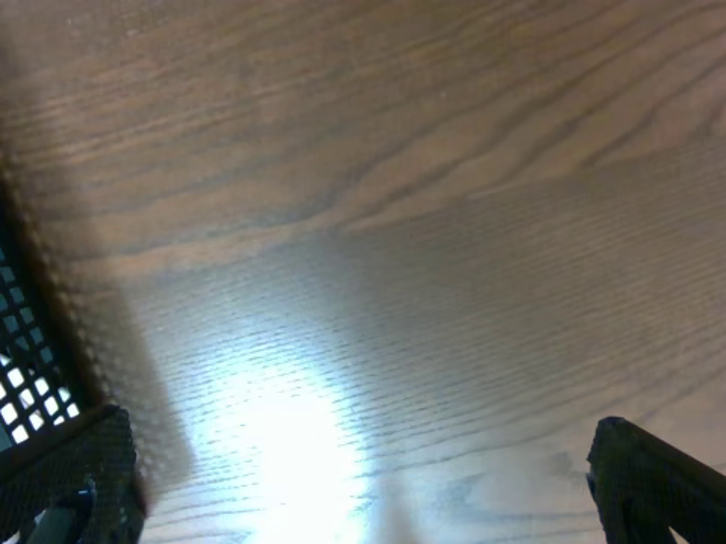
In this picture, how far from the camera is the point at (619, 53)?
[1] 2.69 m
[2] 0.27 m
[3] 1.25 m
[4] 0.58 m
[2] 0.27 m
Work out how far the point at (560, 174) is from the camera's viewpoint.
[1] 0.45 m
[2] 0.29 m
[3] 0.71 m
[2] 0.29 m
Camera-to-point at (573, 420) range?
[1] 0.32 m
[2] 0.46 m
[1] 0.32 m
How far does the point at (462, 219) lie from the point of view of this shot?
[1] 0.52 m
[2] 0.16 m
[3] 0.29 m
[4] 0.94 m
[3] 0.29 m
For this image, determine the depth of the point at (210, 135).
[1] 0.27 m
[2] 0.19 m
[1] 0.27 m
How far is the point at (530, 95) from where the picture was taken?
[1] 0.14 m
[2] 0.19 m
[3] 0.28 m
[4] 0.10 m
[3] 0.28 m
